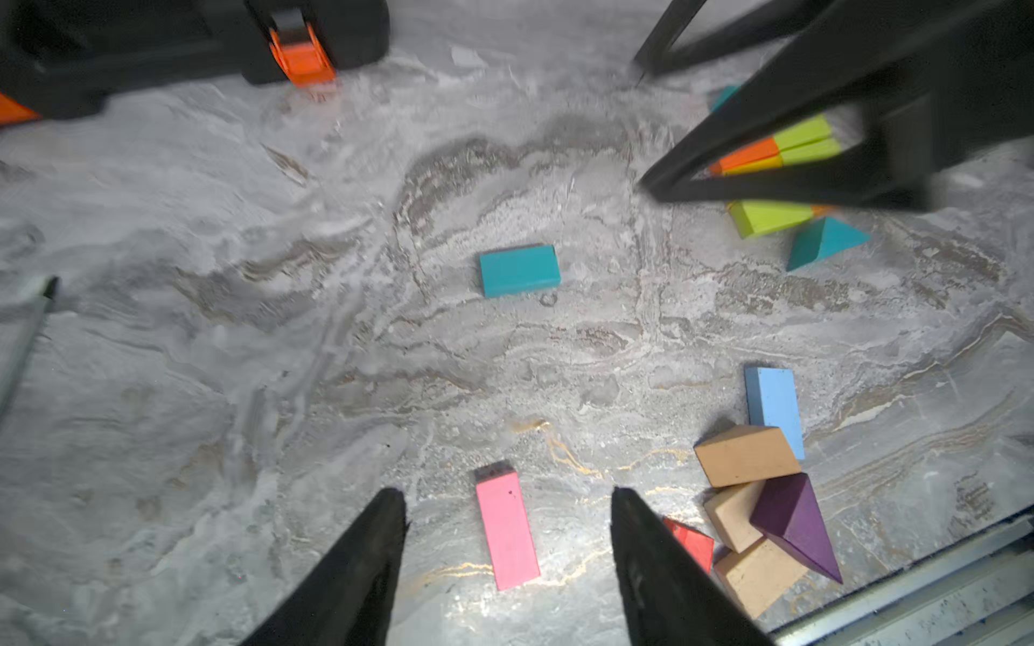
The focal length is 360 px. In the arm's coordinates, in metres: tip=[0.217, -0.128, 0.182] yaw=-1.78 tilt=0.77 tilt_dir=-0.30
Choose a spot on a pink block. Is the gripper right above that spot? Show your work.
Pink block: at (505, 537)
Going straight down, the gripper lands at: (490, 456)
Gap right in the image: about 0.010 m
Gap up in the image: about -0.046 m
Image right, in the arm's axes = (cos(yaw), sin(yaw)) = (cos(-1.78), sin(-1.78)) = (-0.208, -0.978)
Image up, in the arm's axes = (-sin(yaw), cos(yaw)) = (0.978, -0.208)
Move = gap right * image right + gap up * image up = 0.010 * (-0.208, -0.978) + (-0.046) * (0.978, -0.208) = (-0.047, 0.000) m
Goal = tip + move = (0.217, -0.128) + (-0.047, 0.000) = (0.170, -0.128) m
Length of the move = sqrt((-0.047)^2 + 0.000^2) = 0.047 m
Lined up (within 0.02 m)? 0.047 >= 0.02, so no
